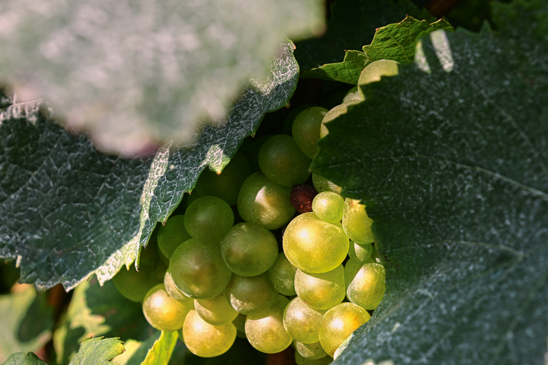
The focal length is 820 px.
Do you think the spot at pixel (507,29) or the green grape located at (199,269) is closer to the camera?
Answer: It's the spot at pixel (507,29).
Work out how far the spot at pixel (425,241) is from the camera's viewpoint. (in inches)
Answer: 7.5 in.
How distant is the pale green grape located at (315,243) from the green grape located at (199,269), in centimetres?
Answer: Straight line: 3.2 cm.
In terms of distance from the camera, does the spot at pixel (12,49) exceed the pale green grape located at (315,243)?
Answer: no
